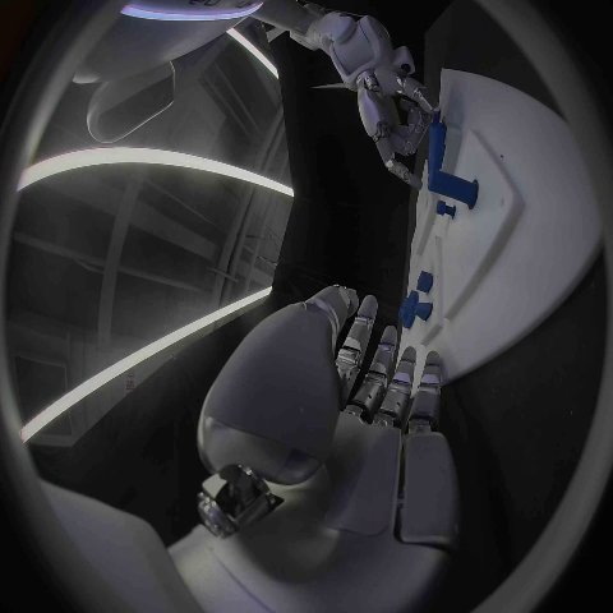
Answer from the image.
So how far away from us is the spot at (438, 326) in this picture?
137 mm
